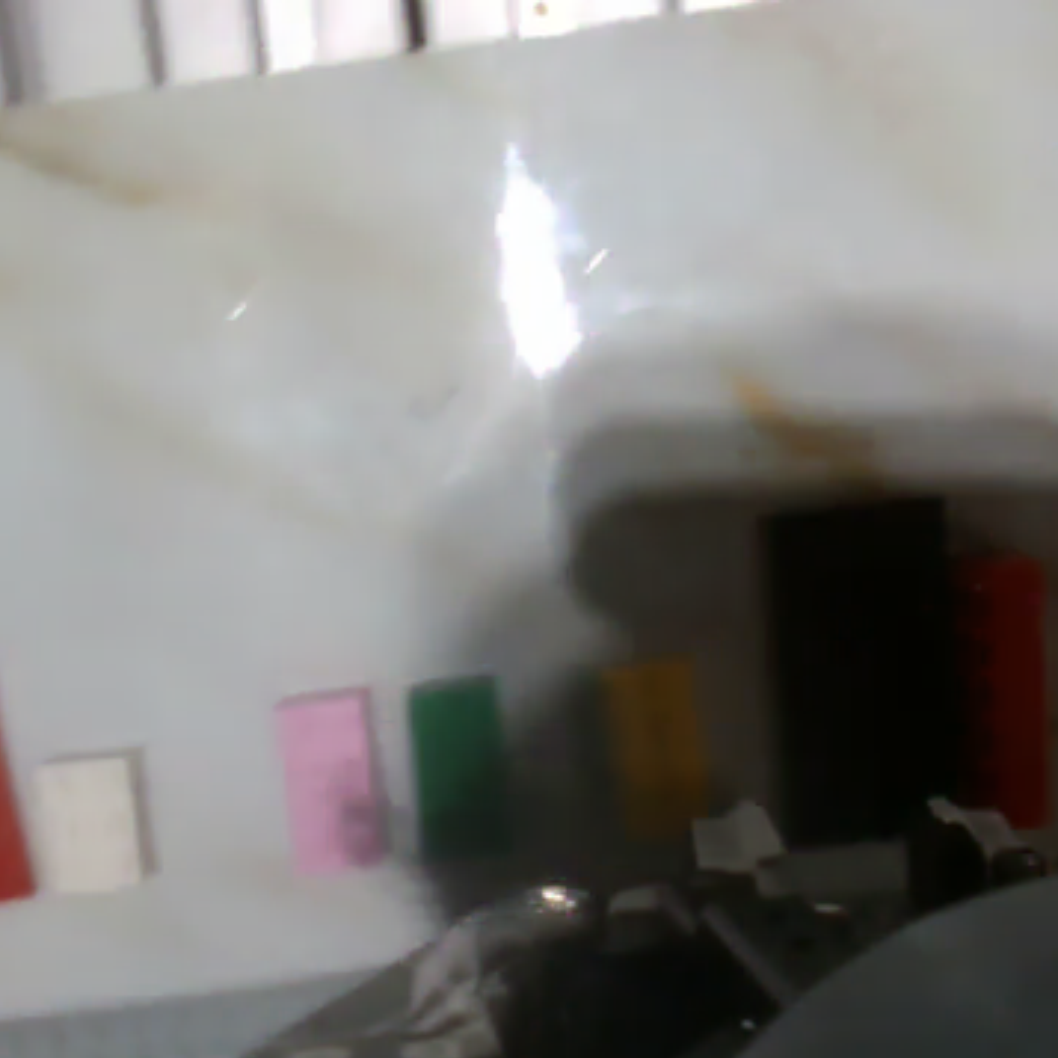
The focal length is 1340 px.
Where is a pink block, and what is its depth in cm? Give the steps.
Position in the image: (336, 801)
Edge pixels: (317, 693), (344, 866)
Size in the image = √((344 - 317)² + (866 - 693)²) = 175 px
Actual size ≈ 3.3 cm
Distance = focal length × actual size / size in the image = 1340 × 3.3 / 175 = 25.3 cm
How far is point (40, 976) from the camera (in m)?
0.256
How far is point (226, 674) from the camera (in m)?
0.251
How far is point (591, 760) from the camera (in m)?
0.254
